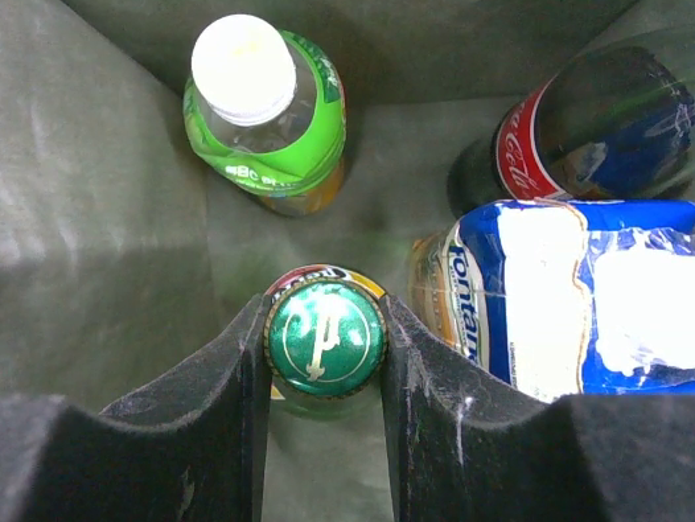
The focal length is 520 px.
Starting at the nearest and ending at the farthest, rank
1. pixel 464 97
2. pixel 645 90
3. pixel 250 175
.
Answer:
pixel 645 90 < pixel 250 175 < pixel 464 97

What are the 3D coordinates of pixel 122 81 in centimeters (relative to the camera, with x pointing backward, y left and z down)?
(-21.9, 9.8, -7.8)

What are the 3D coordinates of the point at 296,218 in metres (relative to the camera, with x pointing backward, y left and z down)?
(-0.371, 0.037, -0.030)

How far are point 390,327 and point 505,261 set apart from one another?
0.05 m

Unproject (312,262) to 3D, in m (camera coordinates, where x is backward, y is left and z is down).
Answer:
(-0.372, 0.025, 0.001)

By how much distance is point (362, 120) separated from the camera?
366 mm

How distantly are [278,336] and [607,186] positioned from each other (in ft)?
0.47

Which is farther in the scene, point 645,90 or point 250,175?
point 250,175

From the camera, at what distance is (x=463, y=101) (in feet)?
1.17

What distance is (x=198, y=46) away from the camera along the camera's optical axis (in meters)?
0.15

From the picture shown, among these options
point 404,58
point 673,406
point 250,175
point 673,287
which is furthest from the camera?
point 404,58

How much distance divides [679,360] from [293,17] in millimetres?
186

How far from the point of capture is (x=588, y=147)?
7.41 inches

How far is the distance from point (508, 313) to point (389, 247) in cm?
22.8

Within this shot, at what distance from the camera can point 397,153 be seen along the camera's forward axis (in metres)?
0.37

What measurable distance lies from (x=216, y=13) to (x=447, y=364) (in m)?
0.18

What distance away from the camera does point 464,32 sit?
0.24 m

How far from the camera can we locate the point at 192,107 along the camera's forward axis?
0.19m

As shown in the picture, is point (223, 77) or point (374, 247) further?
point (374, 247)

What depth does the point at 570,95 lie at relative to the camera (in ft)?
0.63

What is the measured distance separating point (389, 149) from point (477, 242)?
0.706ft

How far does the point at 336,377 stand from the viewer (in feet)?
0.36
